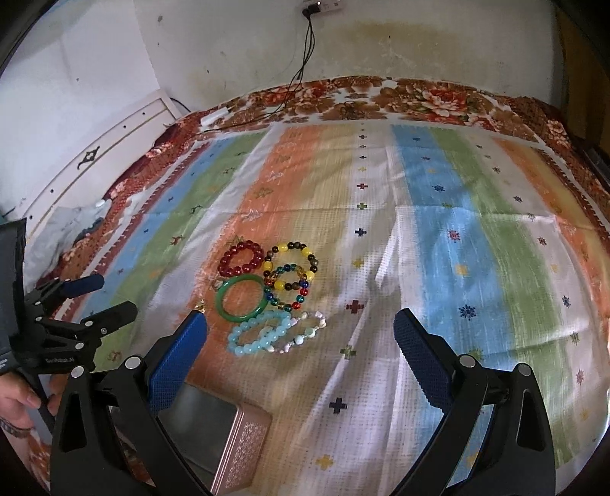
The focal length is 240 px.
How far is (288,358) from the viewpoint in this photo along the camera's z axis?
22.7 centimetres

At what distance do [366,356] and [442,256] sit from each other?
16.7 cm

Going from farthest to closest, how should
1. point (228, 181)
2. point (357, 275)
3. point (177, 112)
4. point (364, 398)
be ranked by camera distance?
point (177, 112) → point (228, 181) → point (357, 275) → point (364, 398)

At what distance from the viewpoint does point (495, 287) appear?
22.2cm

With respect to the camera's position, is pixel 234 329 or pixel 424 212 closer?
pixel 234 329

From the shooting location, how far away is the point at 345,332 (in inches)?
9.32

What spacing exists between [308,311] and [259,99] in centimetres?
101.6

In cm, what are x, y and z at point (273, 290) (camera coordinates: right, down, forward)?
(-3.9, 5.2, 29.5)

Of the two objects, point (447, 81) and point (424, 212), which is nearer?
point (424, 212)

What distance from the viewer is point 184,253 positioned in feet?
1.213

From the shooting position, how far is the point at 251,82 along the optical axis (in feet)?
2.926

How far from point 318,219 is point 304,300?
5.47 inches

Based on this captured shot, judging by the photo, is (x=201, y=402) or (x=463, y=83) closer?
(x=201, y=402)

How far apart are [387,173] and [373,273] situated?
0.235 m

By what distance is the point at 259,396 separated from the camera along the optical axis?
202mm

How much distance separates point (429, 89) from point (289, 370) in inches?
38.28

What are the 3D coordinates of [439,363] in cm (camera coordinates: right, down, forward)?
(4.8, 4.0, 6.6)

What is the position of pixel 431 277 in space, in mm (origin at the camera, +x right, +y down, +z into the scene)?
(156, 35, 257)

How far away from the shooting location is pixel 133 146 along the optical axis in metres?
0.836

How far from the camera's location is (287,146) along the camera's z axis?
0.576 metres

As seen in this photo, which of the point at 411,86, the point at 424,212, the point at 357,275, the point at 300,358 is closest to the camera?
the point at 300,358

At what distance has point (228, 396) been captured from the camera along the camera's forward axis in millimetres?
205

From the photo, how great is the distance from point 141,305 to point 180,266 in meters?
0.096
